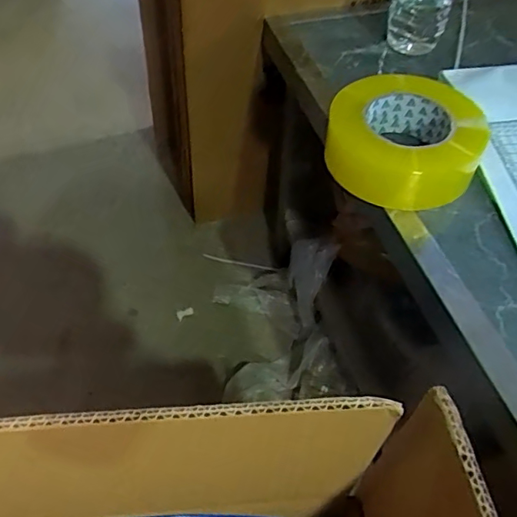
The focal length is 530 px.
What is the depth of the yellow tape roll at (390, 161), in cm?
49.4
